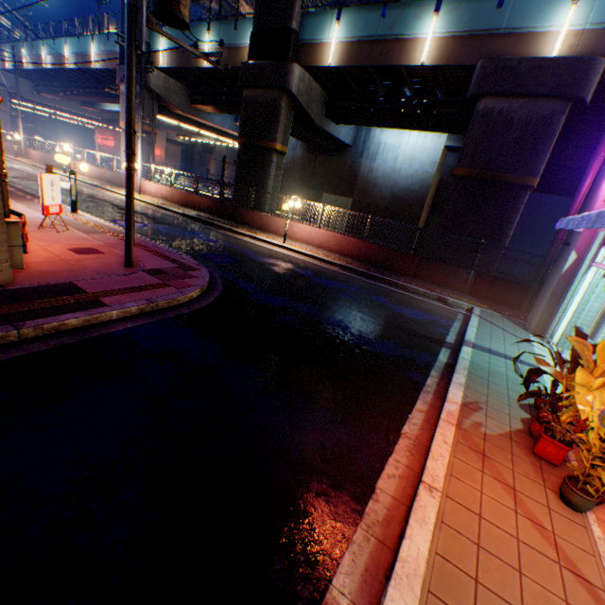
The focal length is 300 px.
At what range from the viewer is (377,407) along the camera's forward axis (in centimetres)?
476

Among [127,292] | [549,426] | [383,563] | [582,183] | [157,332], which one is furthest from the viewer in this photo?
[582,183]

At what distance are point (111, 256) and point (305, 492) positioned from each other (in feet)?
26.5

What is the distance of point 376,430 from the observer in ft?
14.0

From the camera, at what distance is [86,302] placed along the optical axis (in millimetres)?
5625

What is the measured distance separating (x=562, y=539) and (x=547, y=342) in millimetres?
7485

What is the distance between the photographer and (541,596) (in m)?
2.49

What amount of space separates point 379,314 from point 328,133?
18.3 metres

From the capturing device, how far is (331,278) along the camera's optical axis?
11.9 meters

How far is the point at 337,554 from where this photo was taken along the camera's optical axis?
2.68 m

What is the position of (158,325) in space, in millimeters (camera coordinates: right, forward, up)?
(-2748, 5766, -441)

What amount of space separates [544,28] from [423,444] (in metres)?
17.0

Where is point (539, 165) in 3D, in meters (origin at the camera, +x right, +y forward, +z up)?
(9.66, 12.34, 5.57)

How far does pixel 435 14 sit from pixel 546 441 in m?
17.8

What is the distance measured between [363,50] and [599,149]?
40.6 feet

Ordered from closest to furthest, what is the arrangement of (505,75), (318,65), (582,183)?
(582,183) → (505,75) → (318,65)

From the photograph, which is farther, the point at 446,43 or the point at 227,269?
the point at 446,43

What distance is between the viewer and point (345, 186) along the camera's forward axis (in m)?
26.5

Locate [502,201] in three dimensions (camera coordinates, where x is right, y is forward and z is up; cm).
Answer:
(871, 1317, 438)

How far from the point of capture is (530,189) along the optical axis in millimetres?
12703

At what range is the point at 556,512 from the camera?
3.31 m

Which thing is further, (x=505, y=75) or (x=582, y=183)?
(x=505, y=75)

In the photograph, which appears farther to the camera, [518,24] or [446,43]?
[446,43]
